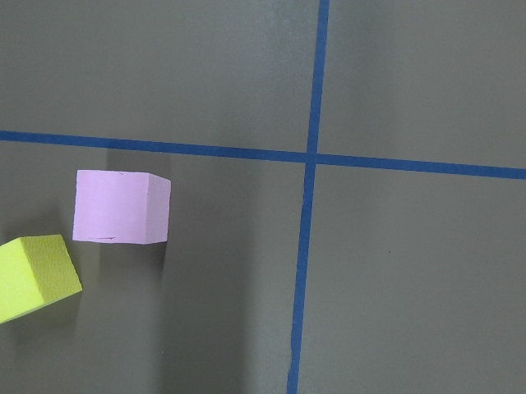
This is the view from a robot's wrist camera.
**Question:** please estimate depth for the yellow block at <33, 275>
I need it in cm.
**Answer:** Roughly 32.0 cm

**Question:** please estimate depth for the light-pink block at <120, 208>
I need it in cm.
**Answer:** Roughly 31.6 cm

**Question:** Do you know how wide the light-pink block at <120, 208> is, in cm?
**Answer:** Roughly 8.2 cm

